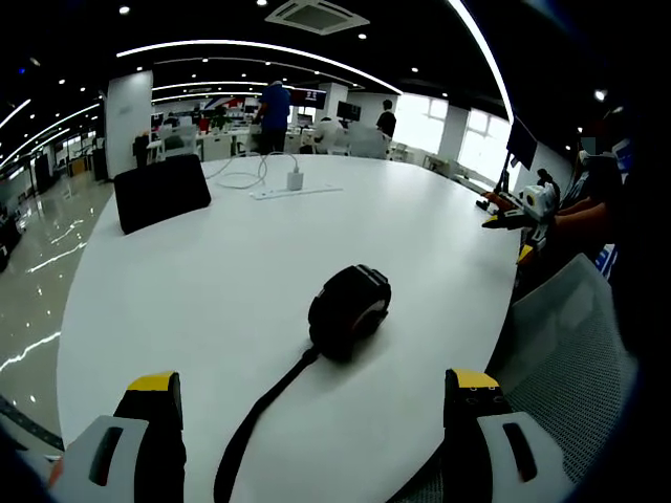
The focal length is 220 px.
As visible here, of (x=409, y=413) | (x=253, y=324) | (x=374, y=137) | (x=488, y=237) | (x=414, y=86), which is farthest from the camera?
(x=414, y=86)

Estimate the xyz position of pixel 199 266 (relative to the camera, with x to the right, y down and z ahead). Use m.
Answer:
(-0.187, 0.002, 0.298)

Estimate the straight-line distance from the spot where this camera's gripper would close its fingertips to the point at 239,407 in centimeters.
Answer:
11.5

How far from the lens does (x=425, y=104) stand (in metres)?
4.234

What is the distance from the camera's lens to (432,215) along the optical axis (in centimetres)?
65.6

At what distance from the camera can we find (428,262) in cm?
40.5

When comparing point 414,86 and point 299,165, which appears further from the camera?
point 414,86

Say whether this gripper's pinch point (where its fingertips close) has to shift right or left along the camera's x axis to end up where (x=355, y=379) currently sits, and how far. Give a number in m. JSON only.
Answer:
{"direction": "right", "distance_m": 0.028}

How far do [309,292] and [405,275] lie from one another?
171mm

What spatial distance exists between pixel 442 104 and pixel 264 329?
246.74 inches

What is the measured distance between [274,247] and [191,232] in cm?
17.2

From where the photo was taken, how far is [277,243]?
0.377 metres

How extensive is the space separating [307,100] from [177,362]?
3792 mm

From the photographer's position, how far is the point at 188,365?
179mm

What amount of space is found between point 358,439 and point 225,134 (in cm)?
340.2

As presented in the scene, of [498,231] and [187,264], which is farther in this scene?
[498,231]

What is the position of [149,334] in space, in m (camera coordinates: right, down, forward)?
(-0.203, 0.081, 0.190)

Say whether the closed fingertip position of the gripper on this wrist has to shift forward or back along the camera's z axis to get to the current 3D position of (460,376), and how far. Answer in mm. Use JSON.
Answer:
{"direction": "back", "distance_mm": 34}

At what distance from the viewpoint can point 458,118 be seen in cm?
378.8

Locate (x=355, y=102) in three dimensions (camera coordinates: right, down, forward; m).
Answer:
(0.955, -4.985, 5.448)

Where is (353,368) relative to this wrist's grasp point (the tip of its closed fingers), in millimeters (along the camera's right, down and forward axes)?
(27, 49, 98)

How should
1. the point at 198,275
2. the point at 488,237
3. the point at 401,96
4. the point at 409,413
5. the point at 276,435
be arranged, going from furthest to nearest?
the point at 401,96 → the point at 488,237 → the point at 198,275 → the point at 409,413 → the point at 276,435

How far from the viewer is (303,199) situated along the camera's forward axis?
0.561m

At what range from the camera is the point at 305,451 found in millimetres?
138

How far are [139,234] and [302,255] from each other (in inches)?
13.55

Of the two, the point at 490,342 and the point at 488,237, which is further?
the point at 488,237

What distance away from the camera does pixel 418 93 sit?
416.8 centimetres
